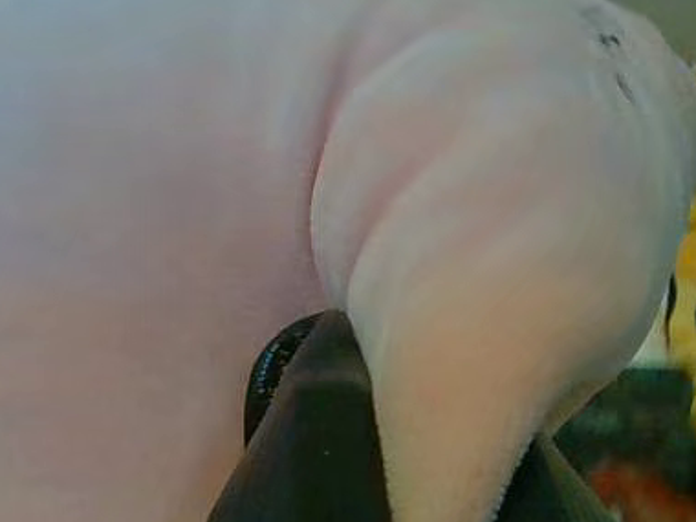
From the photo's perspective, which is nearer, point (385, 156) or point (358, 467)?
point (358, 467)

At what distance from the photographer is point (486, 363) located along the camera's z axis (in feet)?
0.212

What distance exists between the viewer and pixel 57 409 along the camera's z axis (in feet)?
0.331

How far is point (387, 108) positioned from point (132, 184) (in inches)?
1.63

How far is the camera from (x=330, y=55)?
118 millimetres

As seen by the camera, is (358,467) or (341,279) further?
(341,279)

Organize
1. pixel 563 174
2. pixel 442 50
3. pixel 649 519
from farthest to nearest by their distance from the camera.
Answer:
pixel 649 519 > pixel 442 50 > pixel 563 174

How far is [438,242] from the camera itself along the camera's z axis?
0.078 meters

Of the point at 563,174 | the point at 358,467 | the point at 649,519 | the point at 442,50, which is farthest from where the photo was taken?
the point at 649,519

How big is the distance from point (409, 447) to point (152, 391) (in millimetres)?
53

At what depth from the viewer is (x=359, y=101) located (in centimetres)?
10.9

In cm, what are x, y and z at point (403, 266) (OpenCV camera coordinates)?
(0.6, 0.1, 7.7)

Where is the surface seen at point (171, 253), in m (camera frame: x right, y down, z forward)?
(-0.027, -0.001, 0.112)

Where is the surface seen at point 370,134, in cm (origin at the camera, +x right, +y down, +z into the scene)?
(0.3, -1.7, 10.3)

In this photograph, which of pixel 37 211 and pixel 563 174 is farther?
pixel 37 211

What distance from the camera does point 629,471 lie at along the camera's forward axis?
340 mm

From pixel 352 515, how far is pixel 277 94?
0.077 metres

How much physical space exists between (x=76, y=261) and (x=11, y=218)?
0.013 meters

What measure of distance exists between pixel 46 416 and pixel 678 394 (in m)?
0.351

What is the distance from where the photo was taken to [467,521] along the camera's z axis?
0.058 m

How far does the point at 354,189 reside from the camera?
99mm

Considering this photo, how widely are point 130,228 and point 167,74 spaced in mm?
27

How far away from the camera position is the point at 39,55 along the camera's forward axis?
12.3 centimetres
